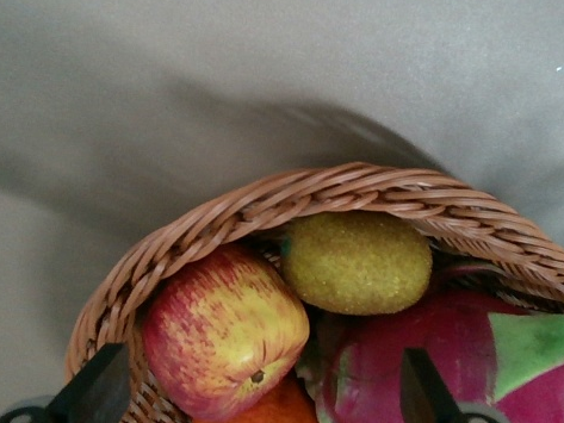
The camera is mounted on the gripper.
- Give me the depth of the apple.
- Looks like 17.9 cm.
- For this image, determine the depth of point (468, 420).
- Close to 10.7 cm.
